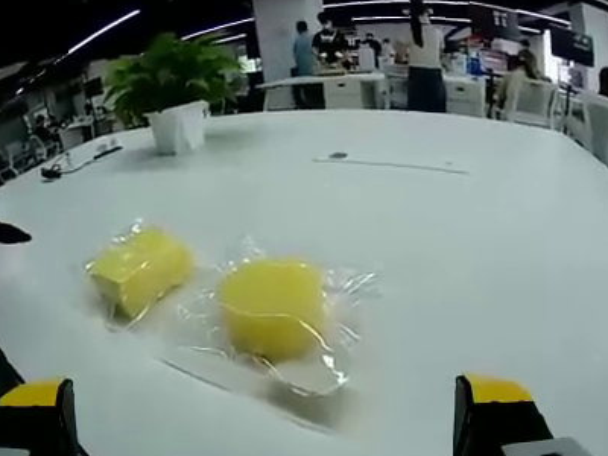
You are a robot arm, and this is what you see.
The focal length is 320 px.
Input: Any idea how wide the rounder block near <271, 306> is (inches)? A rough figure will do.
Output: 3 inches
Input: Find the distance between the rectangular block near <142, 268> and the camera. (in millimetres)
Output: 289 millimetres
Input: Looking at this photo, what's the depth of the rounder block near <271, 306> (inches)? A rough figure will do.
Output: 8 inches
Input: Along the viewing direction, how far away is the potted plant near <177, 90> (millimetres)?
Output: 714 millimetres
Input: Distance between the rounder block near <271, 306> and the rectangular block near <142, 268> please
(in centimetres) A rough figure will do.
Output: 14 centimetres
